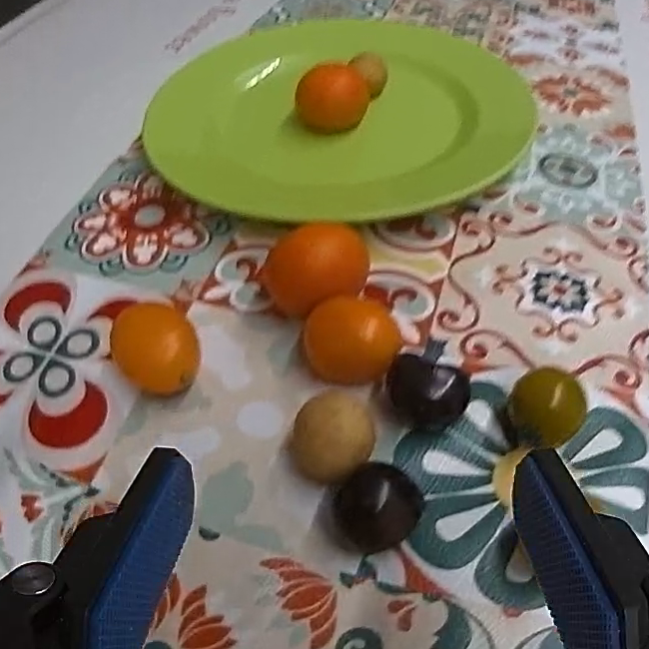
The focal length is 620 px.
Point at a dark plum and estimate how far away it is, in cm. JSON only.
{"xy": [377, 505], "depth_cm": 17.1}
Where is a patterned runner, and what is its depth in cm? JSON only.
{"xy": [545, 304], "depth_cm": 24.8}
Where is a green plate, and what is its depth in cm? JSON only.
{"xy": [246, 164], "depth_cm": 31.0}
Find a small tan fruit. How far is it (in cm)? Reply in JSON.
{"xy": [370, 71], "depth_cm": 33.9}
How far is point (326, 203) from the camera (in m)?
0.27
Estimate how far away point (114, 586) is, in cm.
7.5
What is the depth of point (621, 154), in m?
0.32
